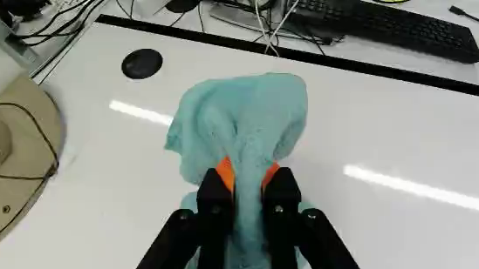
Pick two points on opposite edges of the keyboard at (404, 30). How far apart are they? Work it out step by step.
Physical size ~ 41.2 cm
Opposite edges: (298, 5), (477, 47)
Apparent size = sqrt((477 - 298)**2 + (47 - 5)**2) = 184 px
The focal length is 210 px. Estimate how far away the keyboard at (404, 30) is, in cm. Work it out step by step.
Distance from the camera = focal length * physical size / apparent size = 210 * 41.2 / 184 = 47.0 cm
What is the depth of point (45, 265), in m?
0.29
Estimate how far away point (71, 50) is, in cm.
48.7
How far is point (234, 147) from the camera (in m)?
0.14
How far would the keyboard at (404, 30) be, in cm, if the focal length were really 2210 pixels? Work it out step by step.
Distance from the camera = focal length * physical size / apparent size = 2210 * 41.2 / 184 = 494.8 cm
